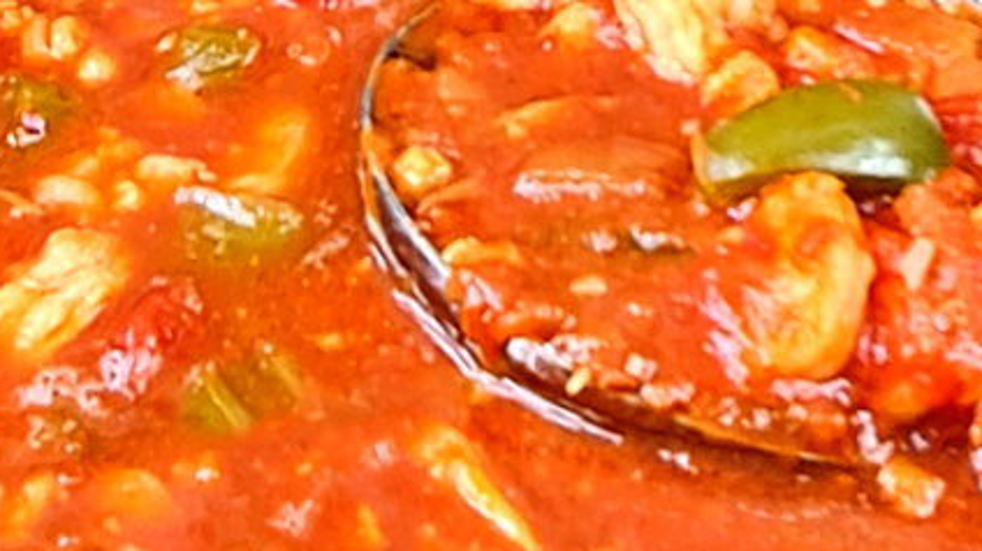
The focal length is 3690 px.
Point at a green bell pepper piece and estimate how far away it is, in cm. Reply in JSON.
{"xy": [823, 137], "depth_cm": 43.8}
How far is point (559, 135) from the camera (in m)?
0.447
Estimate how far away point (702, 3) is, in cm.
46.0
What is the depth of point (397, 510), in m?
0.415
